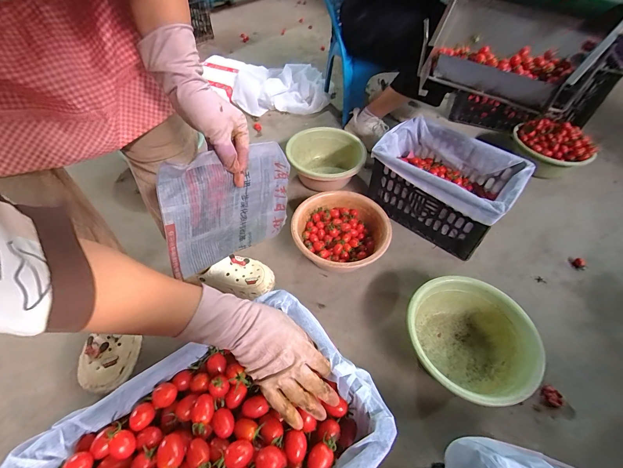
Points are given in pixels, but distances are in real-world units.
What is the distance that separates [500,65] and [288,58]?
5.237ft

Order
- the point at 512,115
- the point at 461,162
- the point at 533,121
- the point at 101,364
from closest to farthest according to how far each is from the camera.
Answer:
the point at 101,364 → the point at 461,162 → the point at 533,121 → the point at 512,115

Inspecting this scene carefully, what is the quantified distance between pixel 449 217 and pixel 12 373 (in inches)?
43.17

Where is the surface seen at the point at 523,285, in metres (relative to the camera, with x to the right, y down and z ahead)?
(0.592, 0.142, 0.827)

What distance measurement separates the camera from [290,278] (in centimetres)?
83.1

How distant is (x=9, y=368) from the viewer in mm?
641

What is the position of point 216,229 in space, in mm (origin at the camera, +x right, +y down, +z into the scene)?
(-149, -6, 464)

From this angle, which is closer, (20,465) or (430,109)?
(20,465)

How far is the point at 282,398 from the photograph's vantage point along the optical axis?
353 mm

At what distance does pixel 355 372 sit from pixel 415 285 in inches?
18.14

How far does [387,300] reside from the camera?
30.92 inches

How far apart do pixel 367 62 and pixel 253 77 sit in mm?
535

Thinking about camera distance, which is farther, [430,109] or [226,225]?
[430,109]

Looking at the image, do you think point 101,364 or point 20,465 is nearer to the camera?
point 20,465

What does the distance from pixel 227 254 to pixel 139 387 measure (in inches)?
8.64

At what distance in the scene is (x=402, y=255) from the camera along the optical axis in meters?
0.89

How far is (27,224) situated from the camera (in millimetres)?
233

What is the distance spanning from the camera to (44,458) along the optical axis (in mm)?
329

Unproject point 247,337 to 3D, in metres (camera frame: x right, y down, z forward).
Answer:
(-0.079, 0.126, 0.362)

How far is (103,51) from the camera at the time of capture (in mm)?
372

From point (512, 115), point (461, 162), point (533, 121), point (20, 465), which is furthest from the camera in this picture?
point (512, 115)

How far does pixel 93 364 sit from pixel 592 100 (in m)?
2.05

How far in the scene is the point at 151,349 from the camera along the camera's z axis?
685 millimetres
